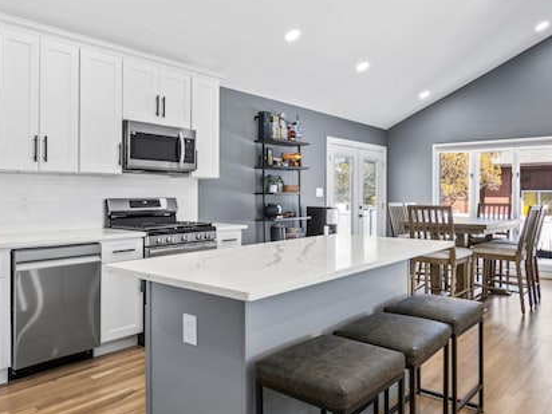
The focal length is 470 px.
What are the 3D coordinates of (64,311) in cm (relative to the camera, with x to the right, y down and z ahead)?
(-144, 71, 315)

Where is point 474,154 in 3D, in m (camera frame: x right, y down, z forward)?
(3.07, -0.82, 7.57)

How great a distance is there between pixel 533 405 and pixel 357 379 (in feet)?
5.86

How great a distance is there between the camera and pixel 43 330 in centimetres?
305

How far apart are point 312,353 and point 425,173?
6631mm

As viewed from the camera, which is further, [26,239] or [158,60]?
[158,60]

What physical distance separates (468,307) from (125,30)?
10.4 ft

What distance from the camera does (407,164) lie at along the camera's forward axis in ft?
26.7

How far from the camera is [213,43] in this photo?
169 inches

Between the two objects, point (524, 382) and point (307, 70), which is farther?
point (307, 70)

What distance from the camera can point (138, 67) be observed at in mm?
3911

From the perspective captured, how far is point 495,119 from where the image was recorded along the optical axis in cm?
728

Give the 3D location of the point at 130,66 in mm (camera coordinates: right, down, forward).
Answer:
(-1222, -1182, 3850)

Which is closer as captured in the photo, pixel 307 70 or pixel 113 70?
pixel 113 70

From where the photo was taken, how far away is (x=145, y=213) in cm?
429

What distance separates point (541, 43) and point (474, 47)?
1.35 m

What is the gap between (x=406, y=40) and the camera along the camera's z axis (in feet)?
17.9

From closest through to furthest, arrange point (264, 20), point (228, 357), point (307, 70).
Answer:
point (228, 357)
point (264, 20)
point (307, 70)

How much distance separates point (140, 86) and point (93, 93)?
0.46 m

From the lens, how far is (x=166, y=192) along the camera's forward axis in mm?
4547

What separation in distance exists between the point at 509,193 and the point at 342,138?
2.60 metres

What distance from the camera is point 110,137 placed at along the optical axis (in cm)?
373

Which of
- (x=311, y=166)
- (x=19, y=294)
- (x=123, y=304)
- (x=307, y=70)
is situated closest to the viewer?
(x=19, y=294)
